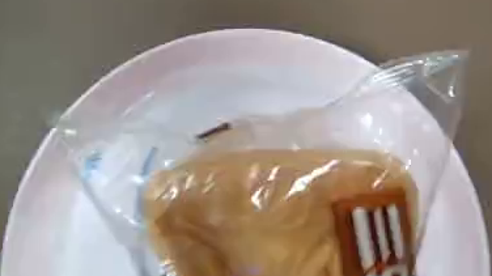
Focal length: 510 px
Query: If we only count the gripper's forward direction, how far is the white plate at <59, 230> from the fingertips? [millimetres] Return JSON.
Result: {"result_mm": 48}
Query: Exercise: find the lateral displacement from the fingertips to the white plate at <59, 230>. [millimetres] Return JSON. Count left as positive.
Result: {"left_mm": 99}
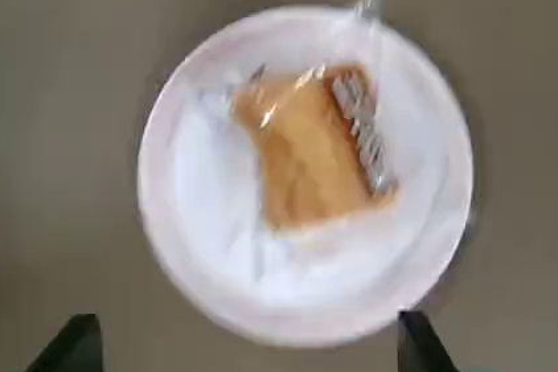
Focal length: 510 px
Query: If we only count the gripper's forward direction, how far is the white plate at <200, 253> from the fingertips? [millimetres] Return JSON.
Result: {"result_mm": 140}
Query: Exercise: find the lateral displacement from the fingertips to the white plate at <200, 253>. [millimetres] Return JSON. Use signs: + is left.
Result: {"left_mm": 40}
